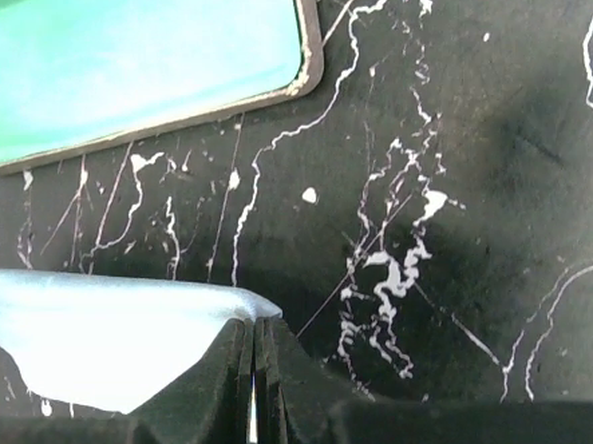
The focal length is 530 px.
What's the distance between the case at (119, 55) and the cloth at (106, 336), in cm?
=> roughly 9.8 cm
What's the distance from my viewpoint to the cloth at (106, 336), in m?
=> roughly 0.175 m
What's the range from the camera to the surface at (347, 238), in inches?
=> roughly 6.3 in
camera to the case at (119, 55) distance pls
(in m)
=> roughly 0.184 m
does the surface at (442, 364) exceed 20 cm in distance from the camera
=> no
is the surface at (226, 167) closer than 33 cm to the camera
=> yes
